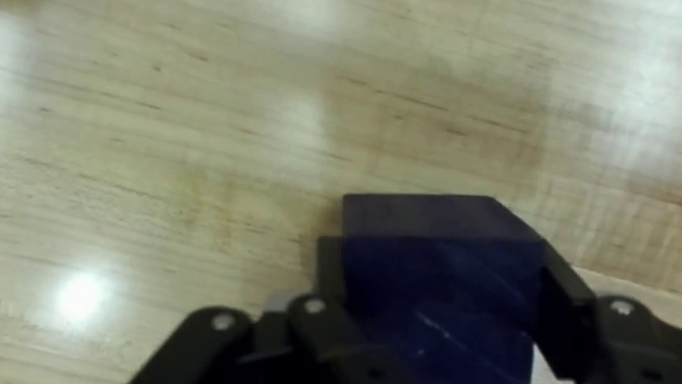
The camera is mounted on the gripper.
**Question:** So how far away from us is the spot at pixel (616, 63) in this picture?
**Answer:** Around 187 mm.

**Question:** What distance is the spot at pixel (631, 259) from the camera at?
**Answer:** Around 200 mm.

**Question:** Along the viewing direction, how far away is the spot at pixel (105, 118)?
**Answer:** Around 192 mm.

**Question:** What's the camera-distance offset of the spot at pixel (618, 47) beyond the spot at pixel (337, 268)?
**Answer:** Around 42 mm.

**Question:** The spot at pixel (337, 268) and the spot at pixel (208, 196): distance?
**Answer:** Around 72 mm.

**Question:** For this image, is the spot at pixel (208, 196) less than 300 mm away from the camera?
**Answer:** Yes.

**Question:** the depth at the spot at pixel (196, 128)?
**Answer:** Around 192 mm.

